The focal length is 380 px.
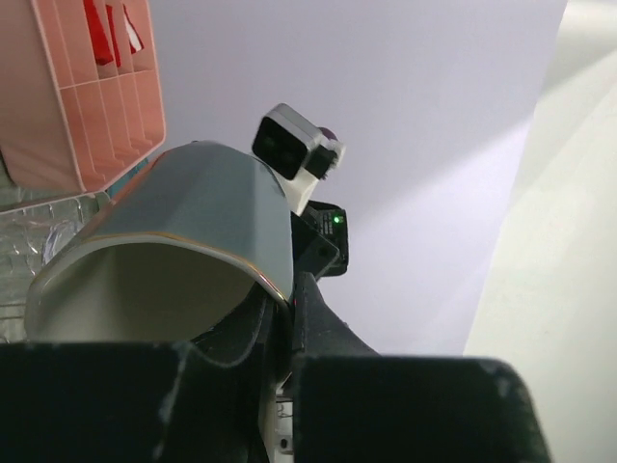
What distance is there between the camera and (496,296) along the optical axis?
1.09 meters

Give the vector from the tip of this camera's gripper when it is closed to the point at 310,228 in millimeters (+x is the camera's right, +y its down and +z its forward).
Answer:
(9, -22, 127)

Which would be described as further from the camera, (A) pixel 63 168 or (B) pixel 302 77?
(B) pixel 302 77

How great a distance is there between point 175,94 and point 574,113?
0.92 m

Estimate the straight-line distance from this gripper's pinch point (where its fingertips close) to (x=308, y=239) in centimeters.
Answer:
12.2

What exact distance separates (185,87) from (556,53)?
81.9 cm

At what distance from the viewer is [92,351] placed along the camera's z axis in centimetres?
3.4

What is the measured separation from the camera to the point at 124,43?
55.8cm

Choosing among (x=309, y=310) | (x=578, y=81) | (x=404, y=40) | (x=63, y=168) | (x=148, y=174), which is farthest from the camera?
(x=578, y=81)

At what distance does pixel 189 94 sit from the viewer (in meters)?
0.80

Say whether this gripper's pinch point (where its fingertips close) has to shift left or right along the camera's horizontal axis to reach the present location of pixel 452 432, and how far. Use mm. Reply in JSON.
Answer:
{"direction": "right", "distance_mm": 17}

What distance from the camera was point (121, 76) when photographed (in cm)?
56.5

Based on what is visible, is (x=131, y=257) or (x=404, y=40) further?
(x=404, y=40)

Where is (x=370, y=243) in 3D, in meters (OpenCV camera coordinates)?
(0.161, 0.024, 0.960)

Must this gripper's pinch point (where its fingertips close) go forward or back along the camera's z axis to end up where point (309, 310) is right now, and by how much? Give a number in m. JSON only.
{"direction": "back", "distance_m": 0.049}

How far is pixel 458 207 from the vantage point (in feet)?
3.06

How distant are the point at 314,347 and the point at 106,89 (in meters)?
0.58

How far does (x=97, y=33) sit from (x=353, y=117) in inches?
20.44

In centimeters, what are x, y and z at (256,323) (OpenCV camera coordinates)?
(-1.2, 2.2, 9.1)

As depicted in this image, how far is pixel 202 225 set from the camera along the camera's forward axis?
11.3 centimetres

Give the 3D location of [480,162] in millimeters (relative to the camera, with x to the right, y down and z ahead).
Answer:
(411, -169, 891)

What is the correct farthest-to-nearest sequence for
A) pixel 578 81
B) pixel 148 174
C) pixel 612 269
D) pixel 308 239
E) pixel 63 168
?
pixel 612 269 > pixel 578 81 > pixel 63 168 > pixel 308 239 > pixel 148 174

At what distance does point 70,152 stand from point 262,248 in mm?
368

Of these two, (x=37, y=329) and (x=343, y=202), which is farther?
(x=343, y=202)

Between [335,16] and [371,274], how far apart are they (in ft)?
1.99

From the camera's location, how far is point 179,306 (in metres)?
0.16

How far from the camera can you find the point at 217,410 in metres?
0.05
